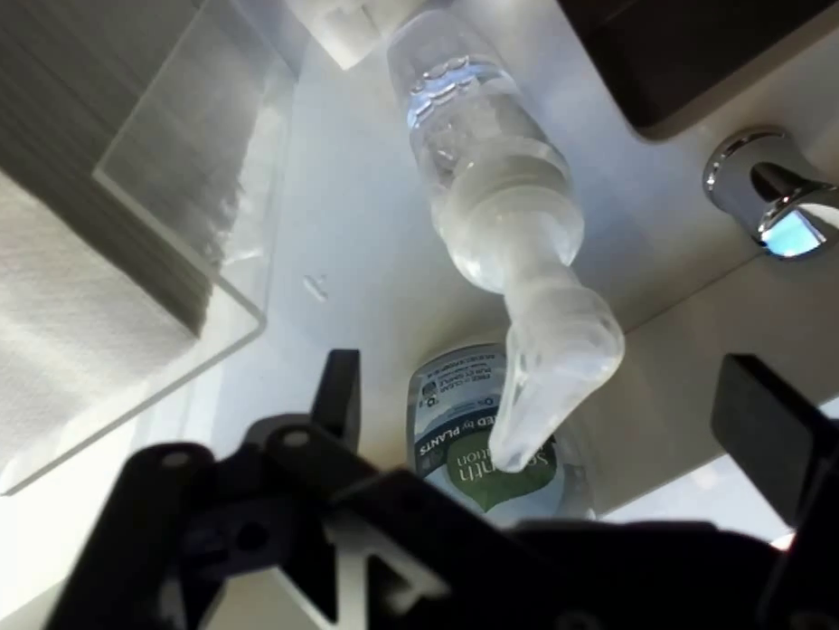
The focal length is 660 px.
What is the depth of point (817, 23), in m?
0.315
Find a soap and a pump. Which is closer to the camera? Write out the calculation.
Soap: pixel (452, 440), depth ≈ 33.4 cm
Pump: pixel (516, 218), depth ≈ 18.5 cm
Compare the depths: 18.5 < 33.4
Answer: pump
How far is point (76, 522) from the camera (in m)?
0.447
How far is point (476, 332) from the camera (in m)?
0.381
